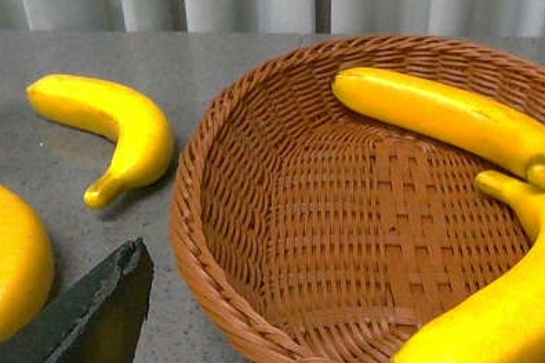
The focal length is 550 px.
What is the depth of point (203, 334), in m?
0.27
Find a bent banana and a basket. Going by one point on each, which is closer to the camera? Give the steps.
Bent banana: pixel (457, 116), depth ≈ 37.8 cm
Basket: pixel (331, 228), depth ≈ 32.6 cm
Comparison: 32.6 < 37.8
Closer to the camera: basket
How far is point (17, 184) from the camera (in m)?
0.39
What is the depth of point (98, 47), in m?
0.61
